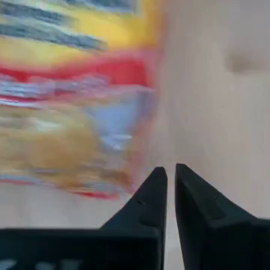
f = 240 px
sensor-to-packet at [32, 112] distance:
0.115 m
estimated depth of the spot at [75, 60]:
0.115 m
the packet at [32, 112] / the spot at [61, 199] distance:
0.057 m
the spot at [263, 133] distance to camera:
0.149 m
